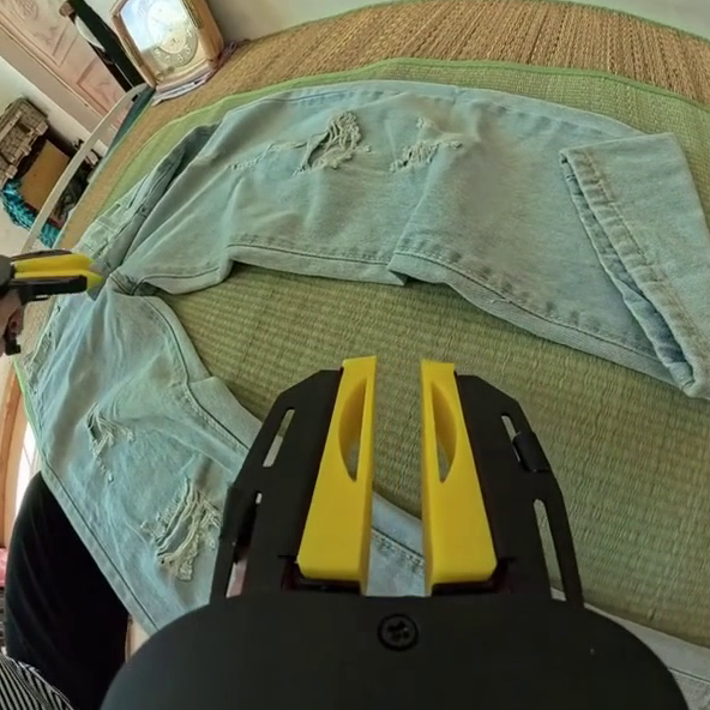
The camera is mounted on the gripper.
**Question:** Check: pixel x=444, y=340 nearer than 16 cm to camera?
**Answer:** No.

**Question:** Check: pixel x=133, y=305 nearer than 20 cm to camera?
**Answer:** No.

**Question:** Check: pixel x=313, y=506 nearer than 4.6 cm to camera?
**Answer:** No.

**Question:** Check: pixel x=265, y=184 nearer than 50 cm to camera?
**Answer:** Yes.

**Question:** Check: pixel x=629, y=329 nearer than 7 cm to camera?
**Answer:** No.

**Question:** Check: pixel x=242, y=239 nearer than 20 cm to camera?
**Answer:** No.

